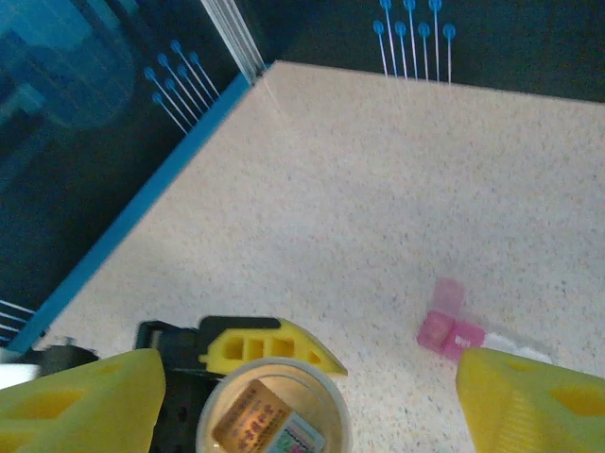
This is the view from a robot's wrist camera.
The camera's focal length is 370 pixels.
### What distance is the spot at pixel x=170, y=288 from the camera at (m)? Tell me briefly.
Somewhere near 0.550 metres.

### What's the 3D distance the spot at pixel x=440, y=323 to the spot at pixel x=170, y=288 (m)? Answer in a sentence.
They're about 0.381 metres apart.

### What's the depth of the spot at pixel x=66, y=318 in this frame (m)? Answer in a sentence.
I'd estimate 0.594 metres.

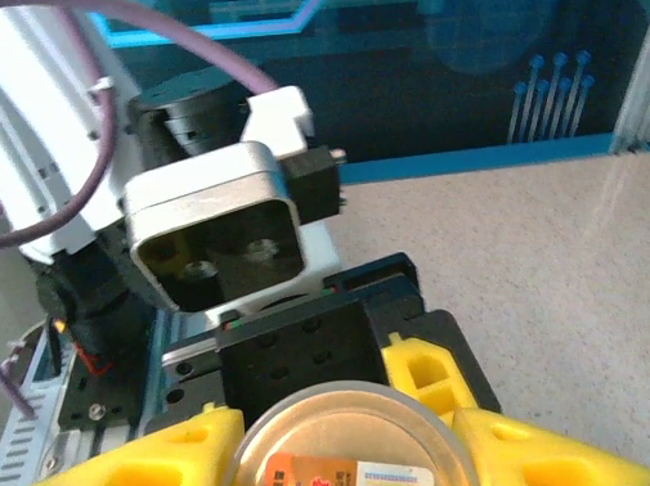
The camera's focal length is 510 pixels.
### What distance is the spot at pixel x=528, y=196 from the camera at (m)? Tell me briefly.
Somewhere near 0.689 metres.

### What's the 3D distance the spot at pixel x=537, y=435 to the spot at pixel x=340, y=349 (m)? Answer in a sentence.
They're about 0.107 metres apart.

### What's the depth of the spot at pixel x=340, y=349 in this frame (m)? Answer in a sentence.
I'd estimate 0.179 metres.

